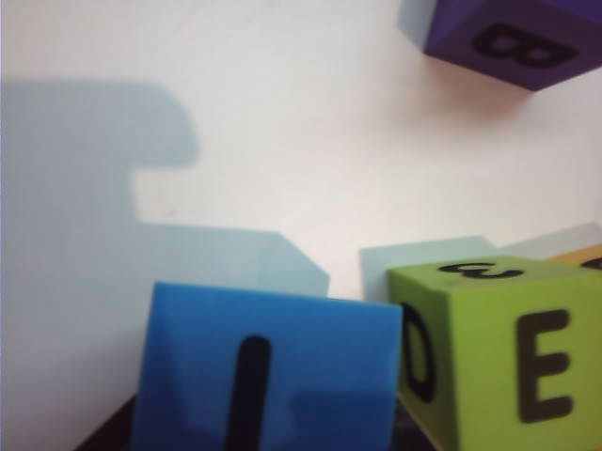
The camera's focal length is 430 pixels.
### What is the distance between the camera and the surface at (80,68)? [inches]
I'd estimate 5.8 inches.

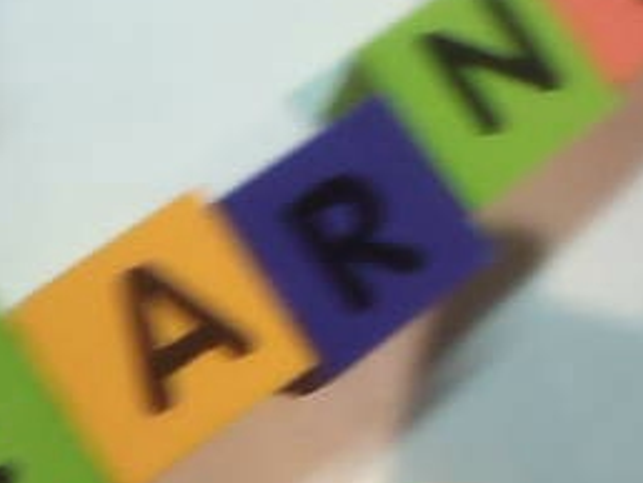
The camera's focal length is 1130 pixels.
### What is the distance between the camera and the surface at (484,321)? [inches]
I'd estimate 12.5 inches.

